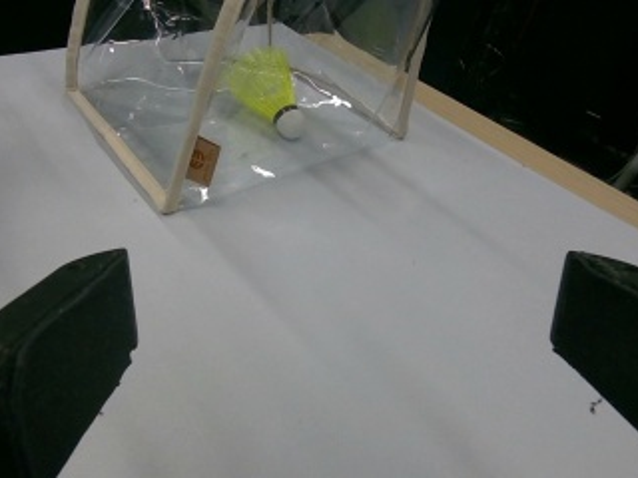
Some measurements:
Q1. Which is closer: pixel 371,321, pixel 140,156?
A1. pixel 371,321

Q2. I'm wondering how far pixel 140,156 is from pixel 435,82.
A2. approximately 1615 mm

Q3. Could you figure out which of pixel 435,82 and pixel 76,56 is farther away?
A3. pixel 435,82

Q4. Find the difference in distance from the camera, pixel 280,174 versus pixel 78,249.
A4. approximately 89 mm

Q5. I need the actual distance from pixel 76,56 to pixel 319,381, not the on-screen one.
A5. approximately 353 mm

